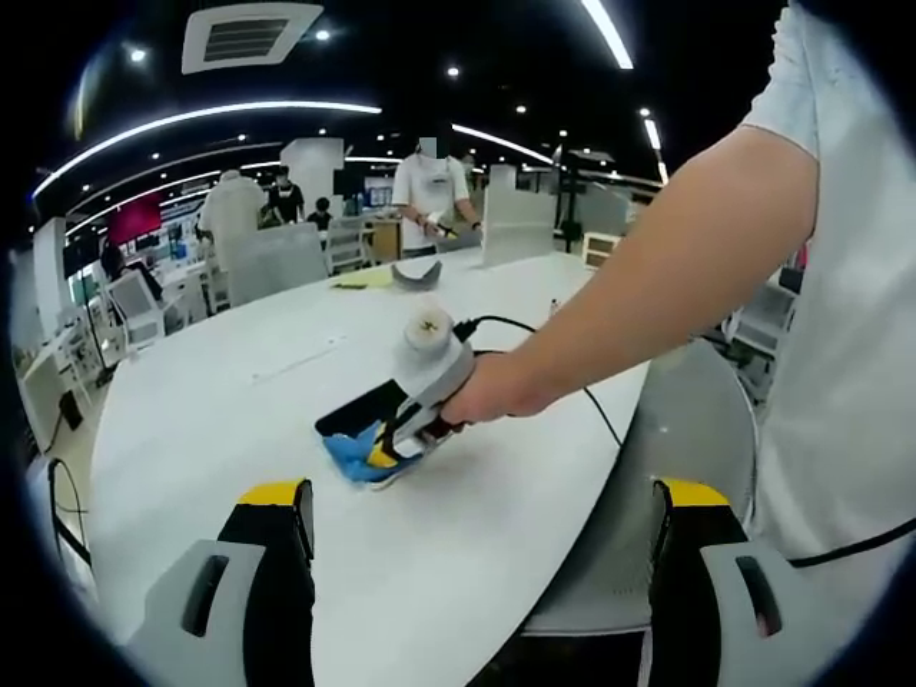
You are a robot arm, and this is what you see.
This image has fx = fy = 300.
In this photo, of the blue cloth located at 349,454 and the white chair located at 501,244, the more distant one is the white chair.
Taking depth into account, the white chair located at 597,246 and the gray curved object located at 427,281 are ninety-six centimetres apart.
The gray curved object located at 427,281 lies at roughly one hundred centimetres from the camera.
